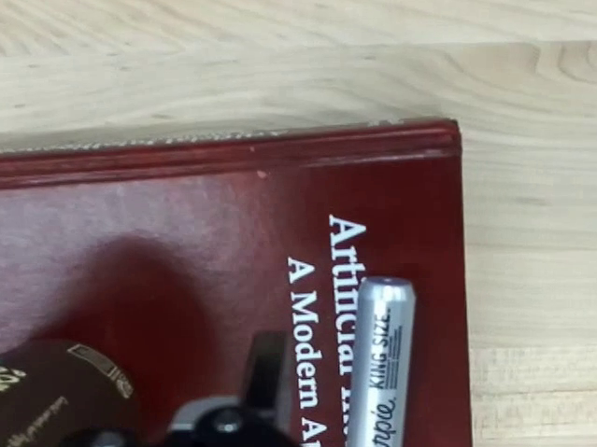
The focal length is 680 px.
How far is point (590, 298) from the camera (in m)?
0.296
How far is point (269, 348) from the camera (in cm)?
14.5
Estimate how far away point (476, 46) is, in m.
0.274
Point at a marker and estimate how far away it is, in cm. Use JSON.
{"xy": [385, 380], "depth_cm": 24.1}
